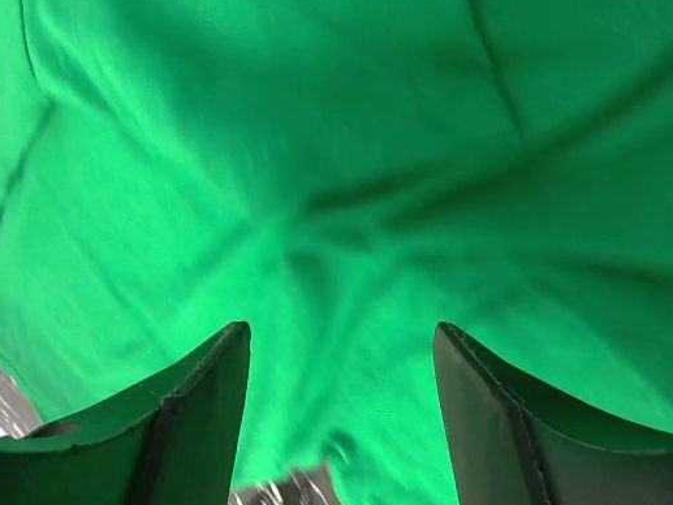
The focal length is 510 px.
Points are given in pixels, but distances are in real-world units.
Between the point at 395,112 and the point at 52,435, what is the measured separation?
0.107m

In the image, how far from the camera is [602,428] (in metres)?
0.073

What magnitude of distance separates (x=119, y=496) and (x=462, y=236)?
0.354 feet

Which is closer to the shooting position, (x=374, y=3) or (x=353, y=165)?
(x=374, y=3)

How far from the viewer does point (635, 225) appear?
0.387ft

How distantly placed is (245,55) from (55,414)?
1.515ft

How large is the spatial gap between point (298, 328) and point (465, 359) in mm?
103

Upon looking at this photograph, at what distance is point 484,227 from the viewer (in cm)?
13.9

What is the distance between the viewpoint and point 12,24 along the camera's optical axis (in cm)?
21.2

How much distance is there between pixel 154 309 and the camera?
0.872 feet

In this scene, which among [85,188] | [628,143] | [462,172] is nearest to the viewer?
[628,143]

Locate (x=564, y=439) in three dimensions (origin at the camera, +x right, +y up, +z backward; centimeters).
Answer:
(3.0, -2.5, -6.6)

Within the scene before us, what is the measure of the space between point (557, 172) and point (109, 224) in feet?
0.673

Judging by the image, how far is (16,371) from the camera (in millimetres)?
479

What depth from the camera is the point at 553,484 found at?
0.215 ft

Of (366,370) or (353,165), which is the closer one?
(353,165)

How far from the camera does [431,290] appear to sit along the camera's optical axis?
0.525 ft

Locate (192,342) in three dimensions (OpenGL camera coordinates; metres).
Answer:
(-0.074, -0.047, -0.262)

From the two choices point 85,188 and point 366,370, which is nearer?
point 366,370

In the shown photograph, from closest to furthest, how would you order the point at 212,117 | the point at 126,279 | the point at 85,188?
the point at 212,117 < the point at 85,188 < the point at 126,279

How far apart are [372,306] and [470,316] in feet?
0.118

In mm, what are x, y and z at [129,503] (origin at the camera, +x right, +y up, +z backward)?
(-28, -34, -68)

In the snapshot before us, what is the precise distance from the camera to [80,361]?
1.212 ft
